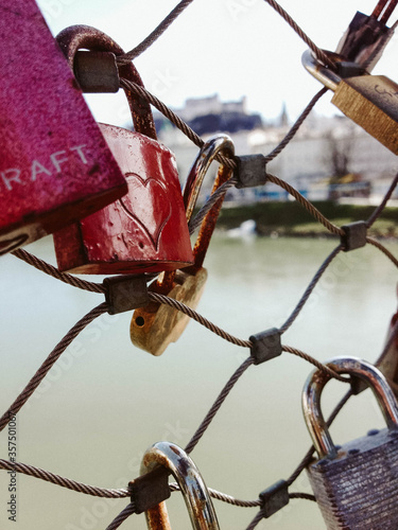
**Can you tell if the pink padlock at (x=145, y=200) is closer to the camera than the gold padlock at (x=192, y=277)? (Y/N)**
Y

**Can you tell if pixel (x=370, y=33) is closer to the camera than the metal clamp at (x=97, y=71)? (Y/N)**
N

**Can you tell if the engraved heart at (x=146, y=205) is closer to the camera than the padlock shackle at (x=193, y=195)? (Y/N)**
Y

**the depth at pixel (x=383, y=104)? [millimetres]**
258 millimetres

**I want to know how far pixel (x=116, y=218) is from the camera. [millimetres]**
198 millimetres

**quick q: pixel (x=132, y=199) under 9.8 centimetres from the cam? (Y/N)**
N

